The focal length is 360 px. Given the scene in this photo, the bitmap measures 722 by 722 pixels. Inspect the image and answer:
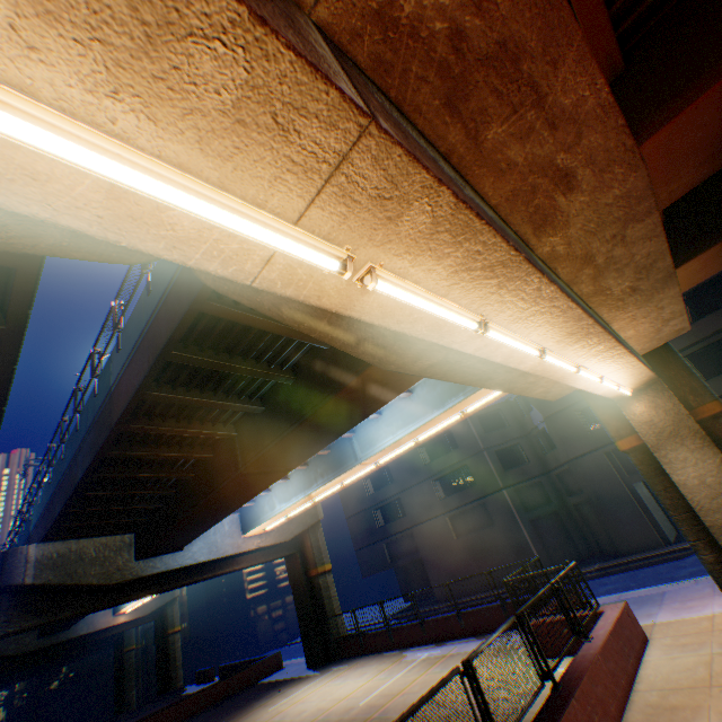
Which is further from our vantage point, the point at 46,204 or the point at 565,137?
the point at 565,137

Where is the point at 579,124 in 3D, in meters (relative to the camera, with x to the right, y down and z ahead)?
(2.25, -2.43, 3.72)

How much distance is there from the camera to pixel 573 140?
3832mm

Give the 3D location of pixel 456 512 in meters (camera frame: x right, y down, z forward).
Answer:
(7.53, 11.98, 28.50)

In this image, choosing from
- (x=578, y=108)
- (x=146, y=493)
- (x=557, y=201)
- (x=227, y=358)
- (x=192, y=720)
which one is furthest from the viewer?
(x=192, y=720)

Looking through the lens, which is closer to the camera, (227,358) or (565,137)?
(565,137)

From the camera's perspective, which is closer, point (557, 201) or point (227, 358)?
point (557, 201)

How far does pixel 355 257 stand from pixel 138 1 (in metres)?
1.86

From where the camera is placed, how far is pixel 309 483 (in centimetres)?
1731

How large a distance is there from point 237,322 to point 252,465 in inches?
213

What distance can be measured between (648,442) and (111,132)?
15561 millimetres

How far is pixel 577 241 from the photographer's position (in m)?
5.00

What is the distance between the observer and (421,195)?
2.71 metres

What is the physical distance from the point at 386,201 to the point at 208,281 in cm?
292

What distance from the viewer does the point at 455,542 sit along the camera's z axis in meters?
28.2

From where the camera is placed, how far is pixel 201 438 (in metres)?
12.0

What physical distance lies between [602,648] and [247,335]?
10678 mm

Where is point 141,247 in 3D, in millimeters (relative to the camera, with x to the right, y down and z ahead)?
(-1429, -739, 2352)

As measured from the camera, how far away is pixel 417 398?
13641mm

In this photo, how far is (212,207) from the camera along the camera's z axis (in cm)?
218

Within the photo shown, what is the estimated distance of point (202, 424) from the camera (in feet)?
37.0

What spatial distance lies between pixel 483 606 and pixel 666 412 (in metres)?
10.9

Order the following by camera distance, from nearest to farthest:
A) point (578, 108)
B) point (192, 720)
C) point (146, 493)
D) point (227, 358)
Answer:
point (578, 108)
point (227, 358)
point (146, 493)
point (192, 720)
